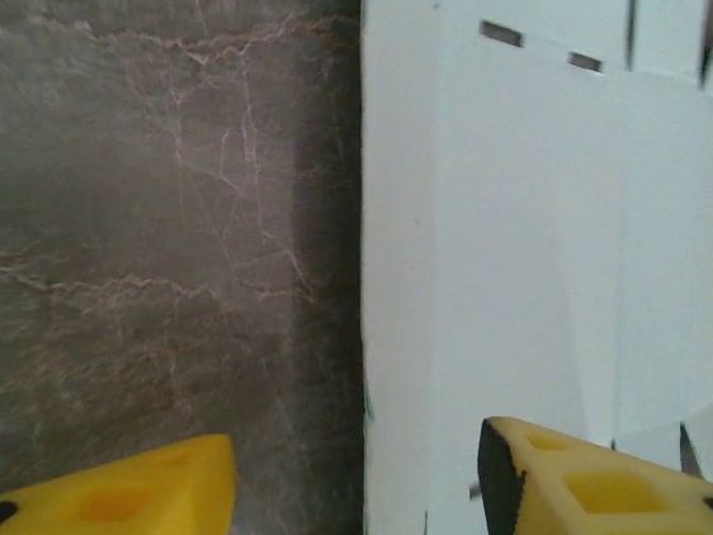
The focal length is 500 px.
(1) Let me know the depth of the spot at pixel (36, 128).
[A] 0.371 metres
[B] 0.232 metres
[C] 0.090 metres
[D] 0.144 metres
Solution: C
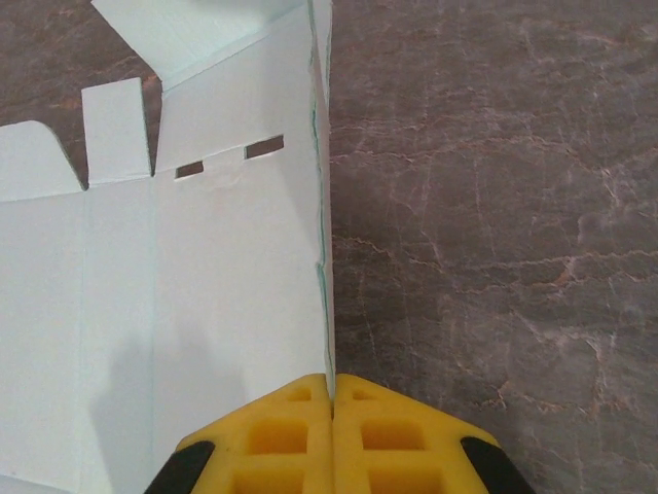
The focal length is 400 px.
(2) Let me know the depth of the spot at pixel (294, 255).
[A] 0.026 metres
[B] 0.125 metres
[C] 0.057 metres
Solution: B
